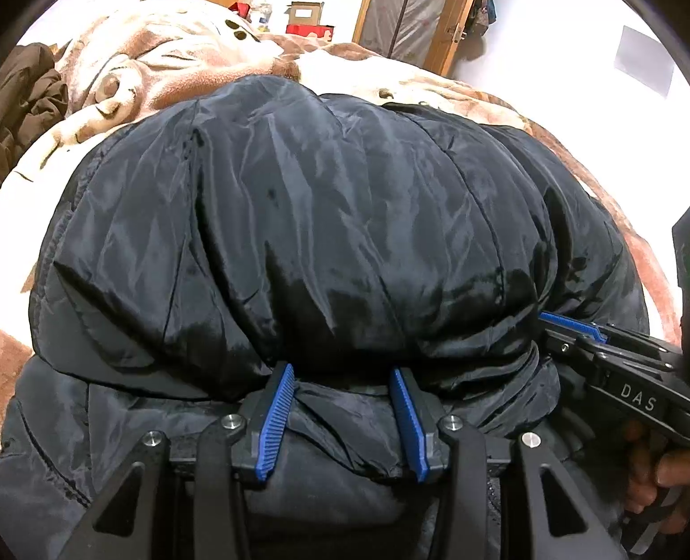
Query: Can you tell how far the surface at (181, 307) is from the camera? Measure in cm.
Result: about 8.0 centimeters
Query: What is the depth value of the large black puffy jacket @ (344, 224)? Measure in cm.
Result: about 9.3 centimeters
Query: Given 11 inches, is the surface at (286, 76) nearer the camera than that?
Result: no
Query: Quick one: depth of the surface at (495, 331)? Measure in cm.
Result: about 10.0 centimeters
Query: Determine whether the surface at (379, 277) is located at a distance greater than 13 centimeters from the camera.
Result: no
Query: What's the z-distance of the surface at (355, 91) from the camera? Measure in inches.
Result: about 15.7 inches
